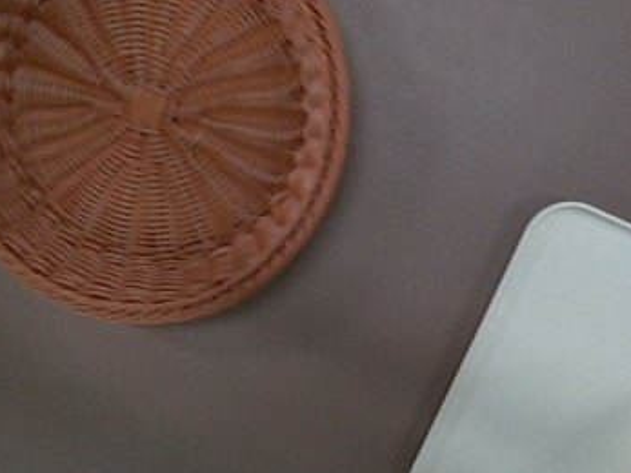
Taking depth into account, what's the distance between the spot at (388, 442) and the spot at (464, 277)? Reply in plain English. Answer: Somewhere around 14.2 cm.
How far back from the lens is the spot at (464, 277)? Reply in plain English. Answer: Looks like 51.4 cm.
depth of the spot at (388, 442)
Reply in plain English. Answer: 53.7 cm, roughly.
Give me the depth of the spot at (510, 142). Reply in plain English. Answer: 49.8 cm or so.
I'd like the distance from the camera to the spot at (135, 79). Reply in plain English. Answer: It's 51.9 cm away.
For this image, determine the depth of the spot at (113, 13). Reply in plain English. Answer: Estimated at 51.7 cm.
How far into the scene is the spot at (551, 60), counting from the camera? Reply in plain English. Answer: Looks like 48.8 cm.
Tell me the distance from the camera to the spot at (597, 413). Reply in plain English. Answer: I'd say 50.9 cm.
